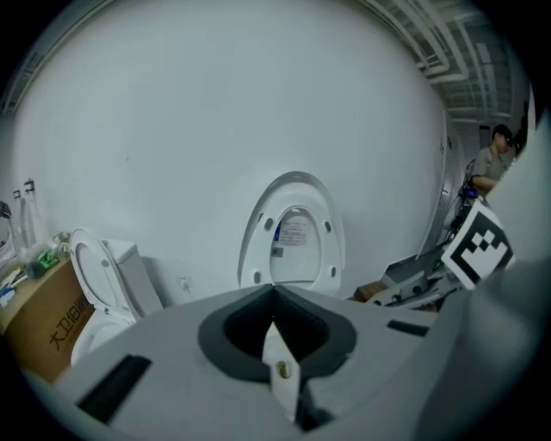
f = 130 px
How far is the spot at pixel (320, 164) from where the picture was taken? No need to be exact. Depth: 53 cm.
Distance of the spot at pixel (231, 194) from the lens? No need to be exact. Approximately 49 cm.
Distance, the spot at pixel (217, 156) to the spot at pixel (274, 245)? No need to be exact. The distance is about 40 cm.
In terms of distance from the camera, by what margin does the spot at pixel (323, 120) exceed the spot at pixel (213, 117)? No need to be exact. That's about 9 cm.
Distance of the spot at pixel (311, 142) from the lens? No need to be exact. I'd say 49 cm.
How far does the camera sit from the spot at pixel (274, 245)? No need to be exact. About 49 cm from the camera.
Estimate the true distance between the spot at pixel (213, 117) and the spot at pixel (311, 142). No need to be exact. Close to 40 cm.
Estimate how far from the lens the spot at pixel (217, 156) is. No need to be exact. Roughly 43 cm.
